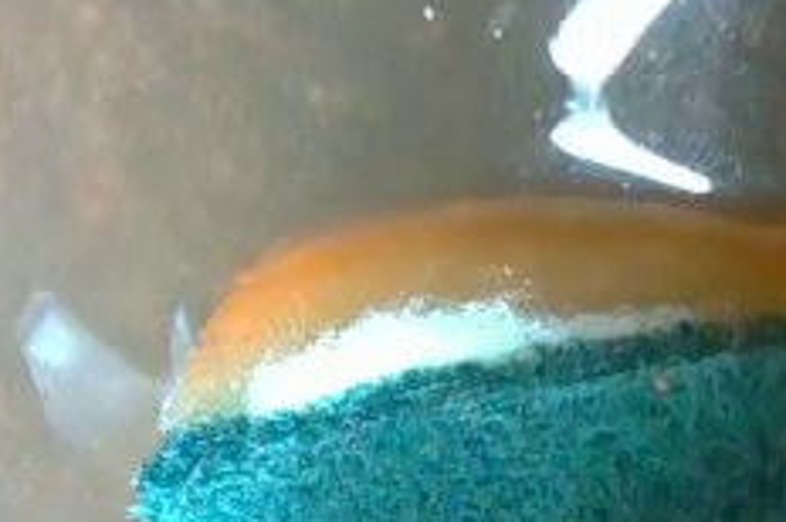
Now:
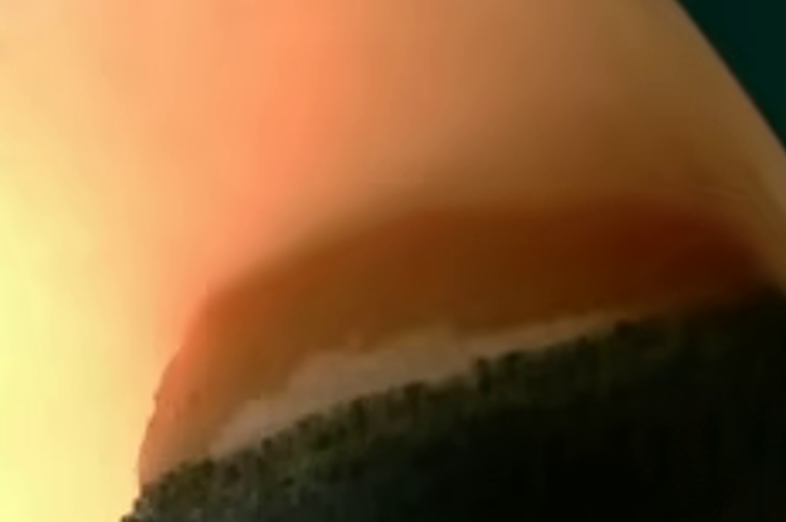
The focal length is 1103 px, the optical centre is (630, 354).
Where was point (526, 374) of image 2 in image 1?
moved
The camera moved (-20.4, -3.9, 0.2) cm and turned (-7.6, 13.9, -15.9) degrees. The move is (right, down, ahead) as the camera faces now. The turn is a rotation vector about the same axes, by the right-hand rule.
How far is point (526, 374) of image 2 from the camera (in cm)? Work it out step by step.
Same point in image 1: it moved, so can't triangulate
Estimated depth ~ 7.6 cm
